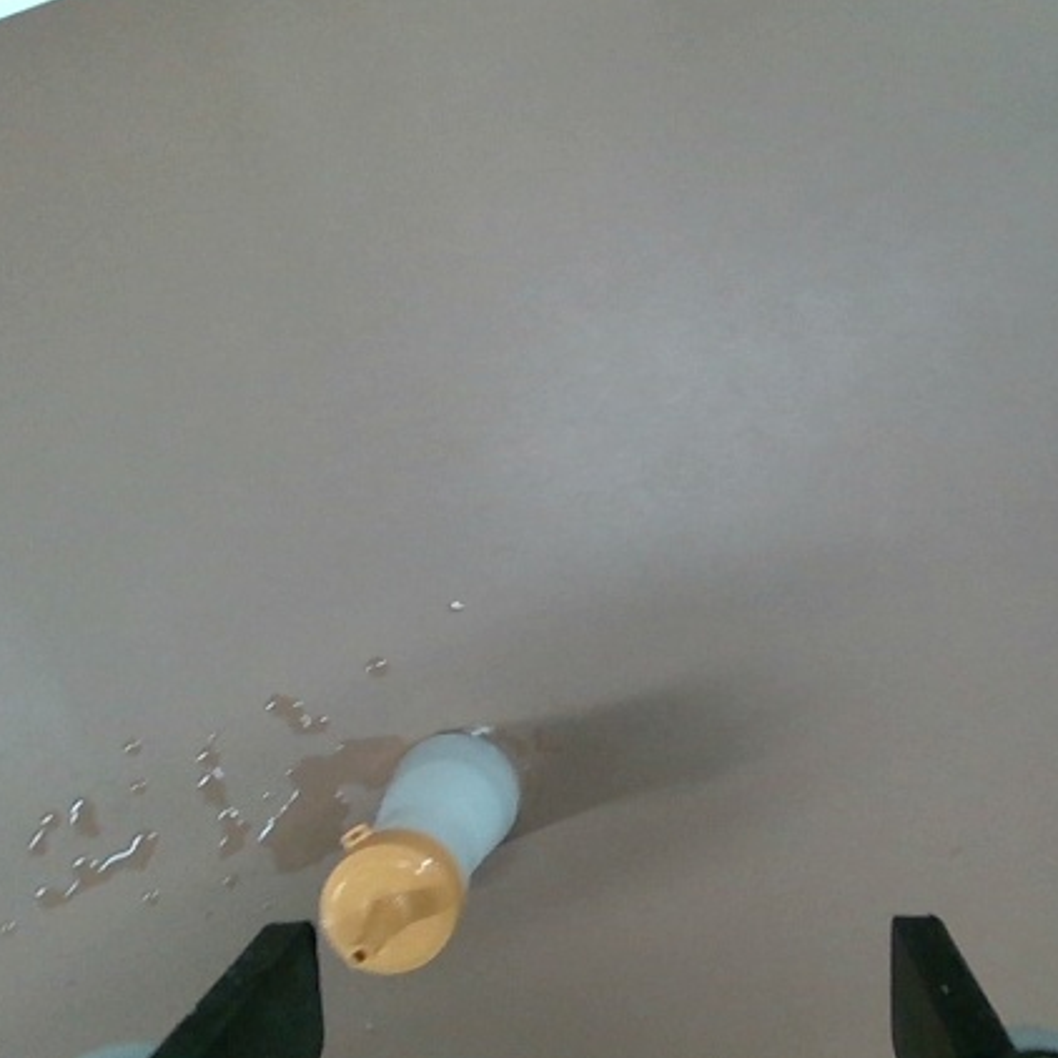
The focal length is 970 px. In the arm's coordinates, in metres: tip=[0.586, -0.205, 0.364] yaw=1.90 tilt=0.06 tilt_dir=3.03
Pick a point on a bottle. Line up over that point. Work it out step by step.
Bottle: at (419, 848)
Where the gripper would land: (629, 644)
Offset right in the image ≈ -0.082 m
Offset up in the image ≈ -0.059 m
Image right, in the arm's axes = (cos(yaw), sin(yaw)) = (cos(1.90), sin(1.90)) = (-0.323, 0.946)
Image up, in the arm's axes = (-sin(yaw), cos(yaw)) = (-0.946, -0.323)
Move = offset right × image right + offset up × image up = -0.082 × (-0.323, 0.946) + (-0.059) × (-0.946, -0.323) = (0.082, -0.059) m
Goal = tip + move = (0.586, -0.205) + (0.082, -0.059) = (0.668, -0.264) m
Length of the move = √(0.082² + (-0.059)²) = 0.101 m
Lined up before the move (within 0.02 m)? 0.101 ≥ 0.02, so no
